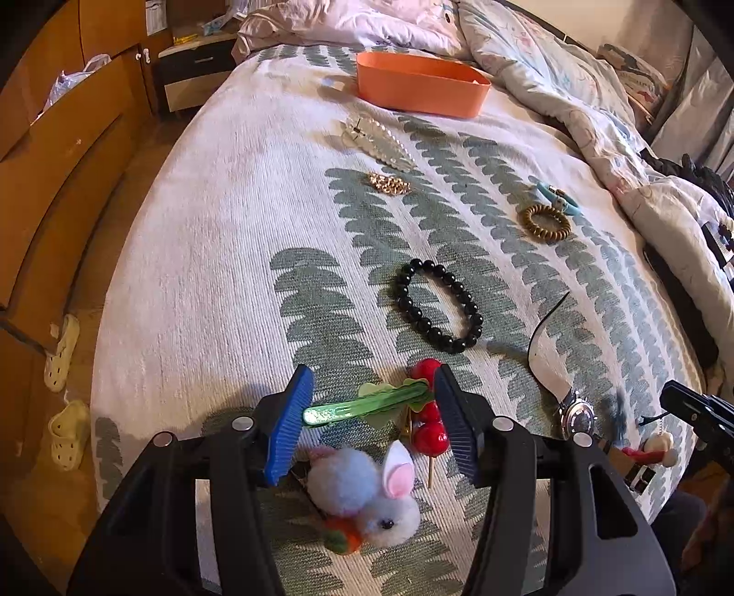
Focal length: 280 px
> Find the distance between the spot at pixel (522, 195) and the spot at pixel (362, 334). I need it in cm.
roughly 24.8 cm
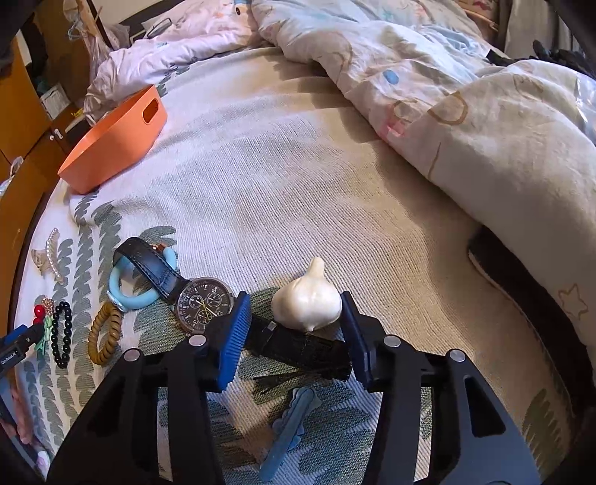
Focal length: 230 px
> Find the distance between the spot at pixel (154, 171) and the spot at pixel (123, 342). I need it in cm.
roughly 19.3 cm
